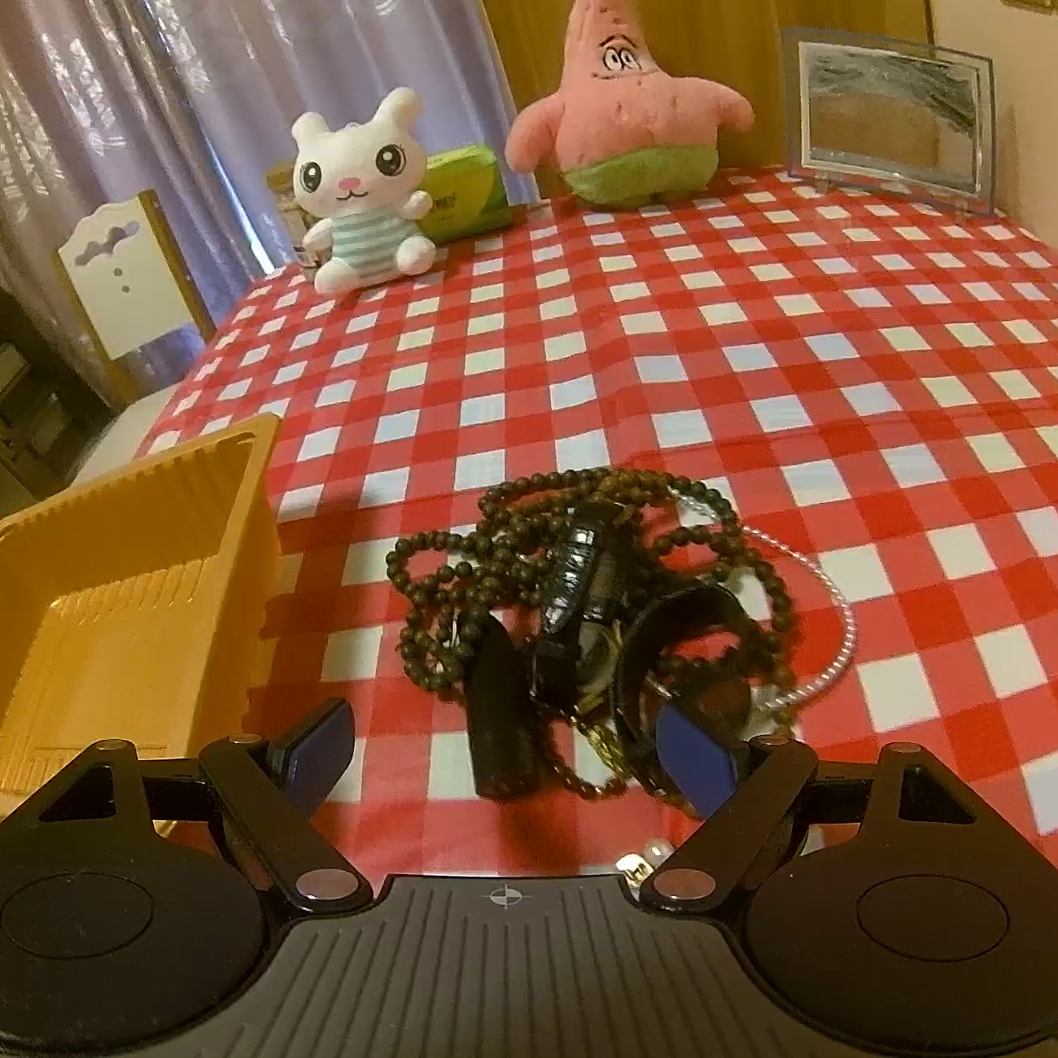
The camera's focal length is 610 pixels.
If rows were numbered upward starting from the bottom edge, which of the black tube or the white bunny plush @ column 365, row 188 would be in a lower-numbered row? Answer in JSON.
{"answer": "the black tube"}
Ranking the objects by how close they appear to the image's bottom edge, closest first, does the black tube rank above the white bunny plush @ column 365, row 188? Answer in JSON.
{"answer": "yes"}
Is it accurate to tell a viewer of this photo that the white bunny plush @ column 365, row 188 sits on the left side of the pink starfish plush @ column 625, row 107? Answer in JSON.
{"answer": "yes"}
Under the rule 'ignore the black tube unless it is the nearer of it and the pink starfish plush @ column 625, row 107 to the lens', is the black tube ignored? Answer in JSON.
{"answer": "no"}
